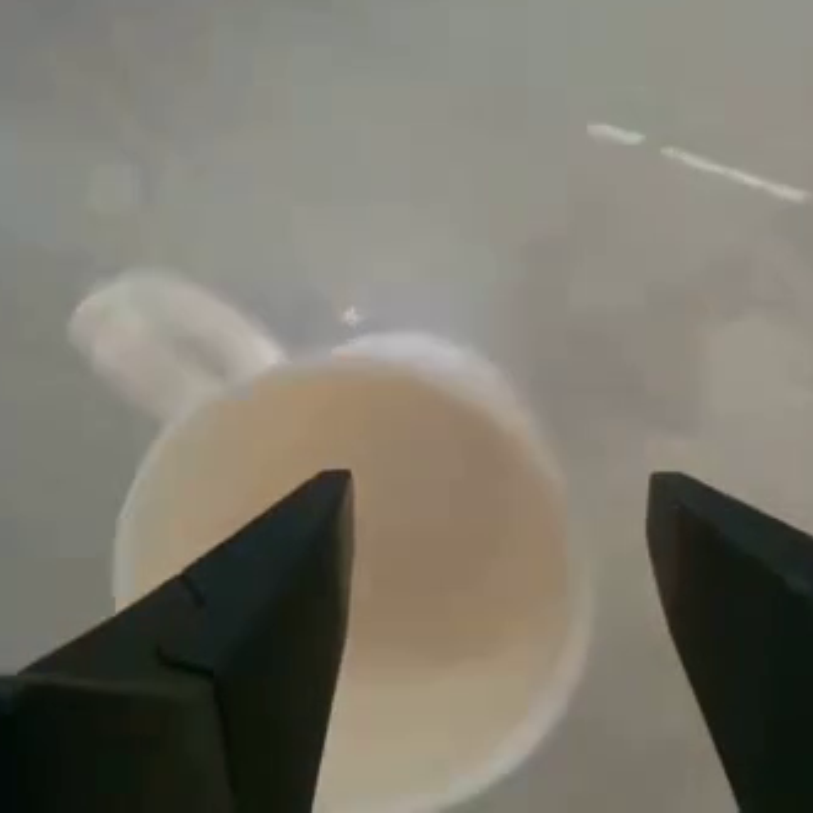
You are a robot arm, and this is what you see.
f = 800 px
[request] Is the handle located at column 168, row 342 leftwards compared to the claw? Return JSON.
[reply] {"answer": true}
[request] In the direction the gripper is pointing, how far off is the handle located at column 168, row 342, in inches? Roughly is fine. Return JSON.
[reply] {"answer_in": 5}
